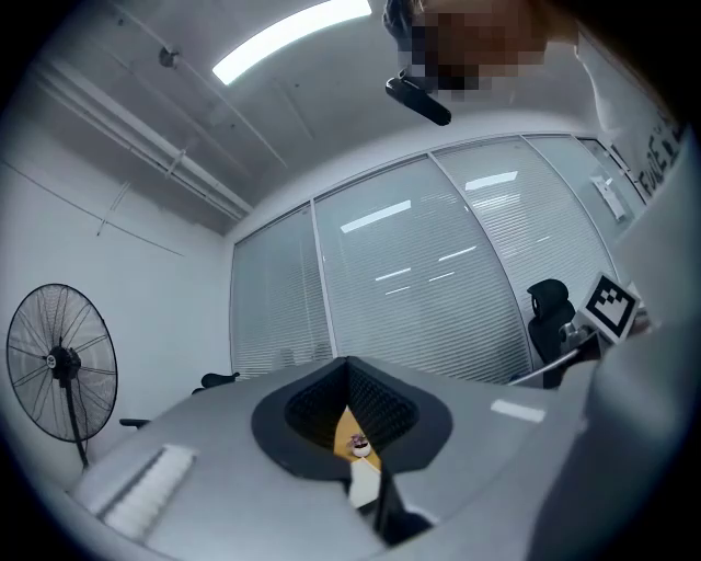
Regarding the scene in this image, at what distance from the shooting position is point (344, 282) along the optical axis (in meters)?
1.088

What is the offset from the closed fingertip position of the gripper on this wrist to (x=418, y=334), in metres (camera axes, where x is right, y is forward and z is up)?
(0.387, 0.726, -0.254)

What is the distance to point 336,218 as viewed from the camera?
1.264 meters

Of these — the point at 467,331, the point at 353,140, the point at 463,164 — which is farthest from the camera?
the point at 353,140

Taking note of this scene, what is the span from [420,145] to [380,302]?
1.449 meters

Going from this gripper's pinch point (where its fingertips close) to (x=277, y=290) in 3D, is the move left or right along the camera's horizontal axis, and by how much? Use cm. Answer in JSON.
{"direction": "left", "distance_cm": 56.3}

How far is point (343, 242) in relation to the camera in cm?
117.7

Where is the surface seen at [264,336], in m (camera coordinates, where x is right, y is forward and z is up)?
(-0.652, 1.194, -0.463)

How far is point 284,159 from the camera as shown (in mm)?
1854

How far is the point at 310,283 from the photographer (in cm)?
118.1

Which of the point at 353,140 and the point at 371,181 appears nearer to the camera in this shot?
the point at 371,181

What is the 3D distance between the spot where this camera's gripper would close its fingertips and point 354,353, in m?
0.910

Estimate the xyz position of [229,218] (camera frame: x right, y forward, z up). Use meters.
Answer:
(-1.615, 1.927, 0.832)

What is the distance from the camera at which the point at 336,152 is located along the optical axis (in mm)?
1522

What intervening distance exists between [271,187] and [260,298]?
1.355 meters

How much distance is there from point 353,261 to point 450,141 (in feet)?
4.667

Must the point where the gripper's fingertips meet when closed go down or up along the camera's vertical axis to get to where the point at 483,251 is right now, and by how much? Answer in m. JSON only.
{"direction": "up", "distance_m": 0.217}

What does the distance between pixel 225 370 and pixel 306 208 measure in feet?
5.527

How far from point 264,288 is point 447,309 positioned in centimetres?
136.0

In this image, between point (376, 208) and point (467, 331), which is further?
point (376, 208)

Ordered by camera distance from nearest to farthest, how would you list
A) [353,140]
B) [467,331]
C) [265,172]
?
[467,331] → [353,140] → [265,172]

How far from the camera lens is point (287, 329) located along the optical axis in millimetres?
1139

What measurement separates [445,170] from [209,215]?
260.0cm

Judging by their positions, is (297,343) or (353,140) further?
(353,140)

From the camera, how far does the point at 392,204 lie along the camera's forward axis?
1.124 metres

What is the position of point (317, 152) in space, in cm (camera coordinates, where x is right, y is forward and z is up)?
(-34.6, 164.7, 148.0)

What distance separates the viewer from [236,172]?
177.3cm
